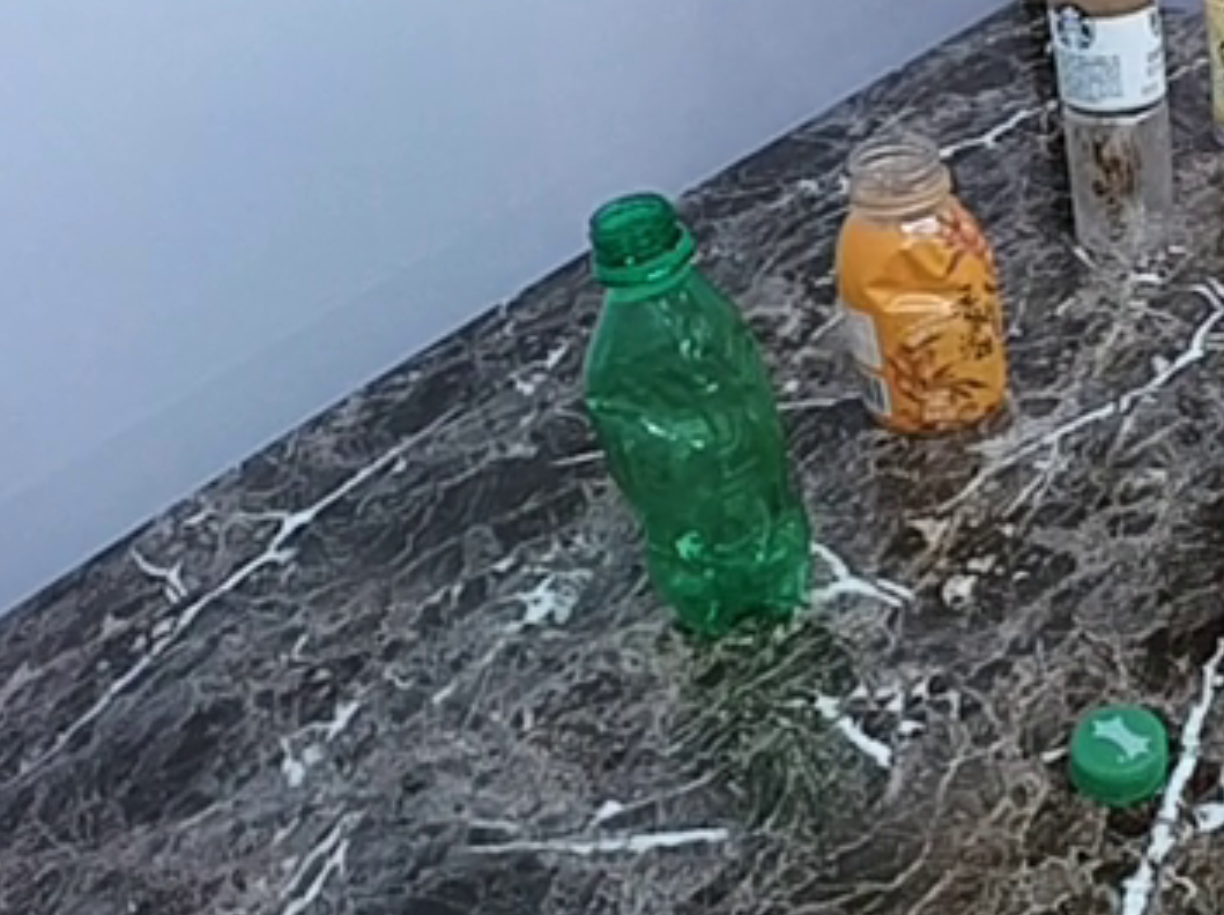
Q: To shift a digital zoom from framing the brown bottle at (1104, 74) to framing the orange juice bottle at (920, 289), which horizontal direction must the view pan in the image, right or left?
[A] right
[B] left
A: B
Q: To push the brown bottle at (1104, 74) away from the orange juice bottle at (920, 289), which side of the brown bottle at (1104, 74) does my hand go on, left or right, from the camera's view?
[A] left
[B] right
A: A
